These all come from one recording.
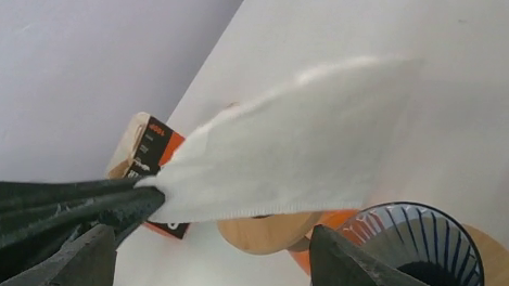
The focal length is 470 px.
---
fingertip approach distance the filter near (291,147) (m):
0.050
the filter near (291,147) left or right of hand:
right
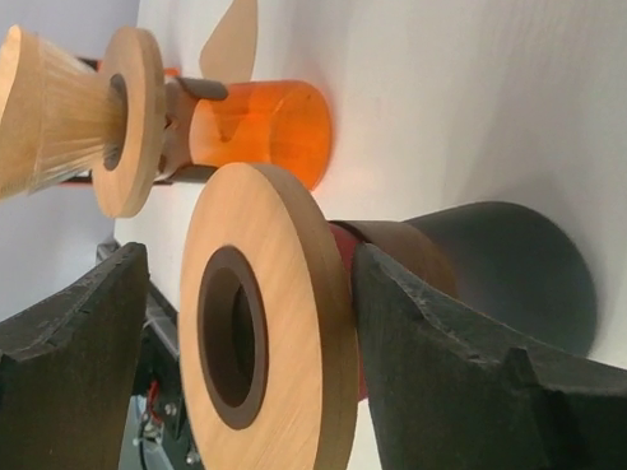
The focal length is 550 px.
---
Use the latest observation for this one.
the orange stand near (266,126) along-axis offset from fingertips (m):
0.182
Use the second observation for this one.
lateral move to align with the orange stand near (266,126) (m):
0.009 right
